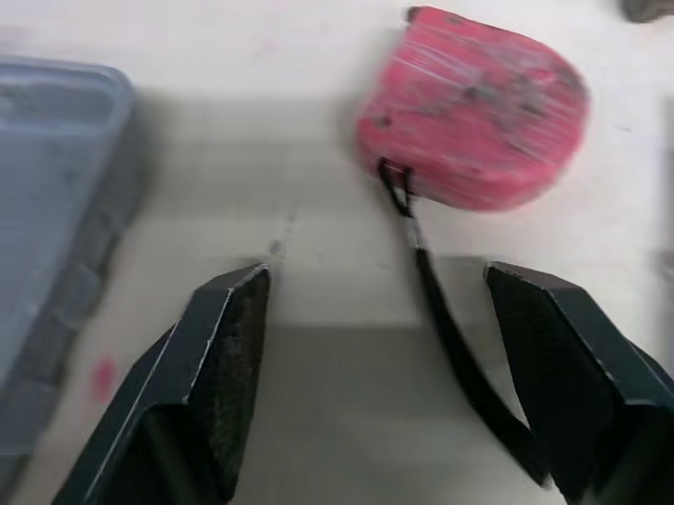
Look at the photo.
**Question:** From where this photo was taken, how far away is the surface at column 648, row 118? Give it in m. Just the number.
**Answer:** 0.134

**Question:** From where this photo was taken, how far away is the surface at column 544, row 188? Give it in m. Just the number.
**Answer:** 0.114

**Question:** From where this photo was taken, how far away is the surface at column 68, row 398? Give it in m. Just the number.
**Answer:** 0.093

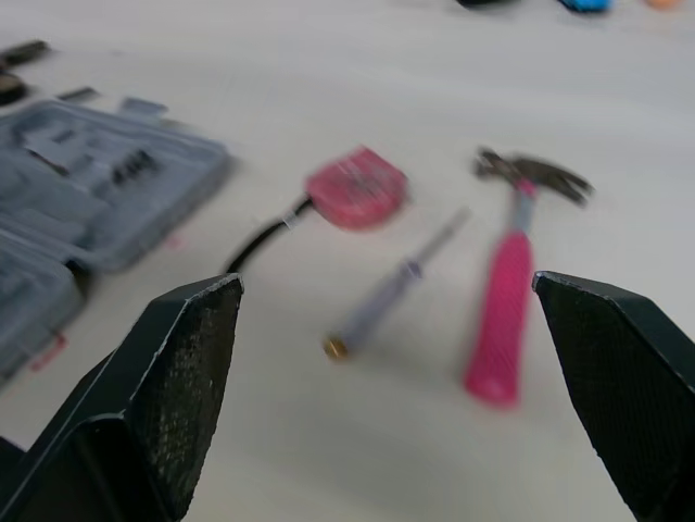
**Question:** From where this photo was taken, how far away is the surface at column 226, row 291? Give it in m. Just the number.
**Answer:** 0.092

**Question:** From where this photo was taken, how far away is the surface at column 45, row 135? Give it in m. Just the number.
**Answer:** 0.337

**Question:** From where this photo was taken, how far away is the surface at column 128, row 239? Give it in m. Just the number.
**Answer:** 0.238

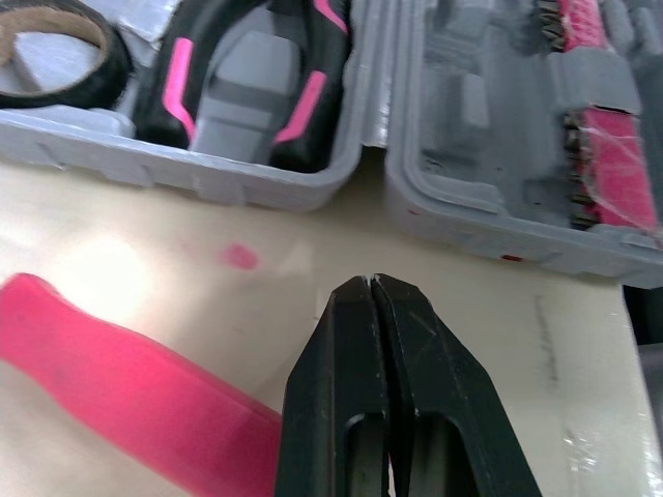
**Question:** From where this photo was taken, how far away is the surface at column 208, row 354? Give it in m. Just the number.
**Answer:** 0.100

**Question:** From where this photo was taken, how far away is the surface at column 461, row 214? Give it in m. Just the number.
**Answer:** 0.101

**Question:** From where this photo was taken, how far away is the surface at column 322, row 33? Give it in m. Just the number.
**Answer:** 0.125

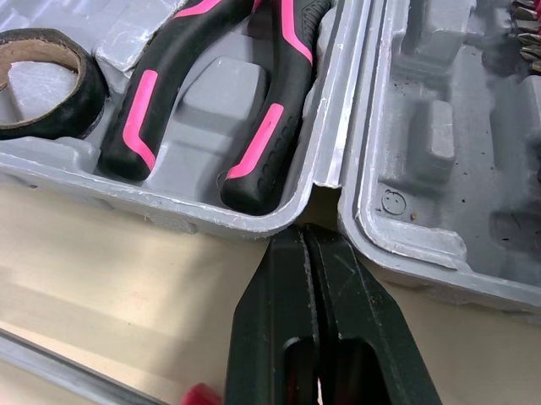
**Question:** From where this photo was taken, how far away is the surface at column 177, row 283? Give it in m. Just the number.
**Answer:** 0.096

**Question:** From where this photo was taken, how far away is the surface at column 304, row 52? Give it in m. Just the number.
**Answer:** 0.104

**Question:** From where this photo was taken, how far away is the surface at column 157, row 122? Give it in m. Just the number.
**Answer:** 0.095

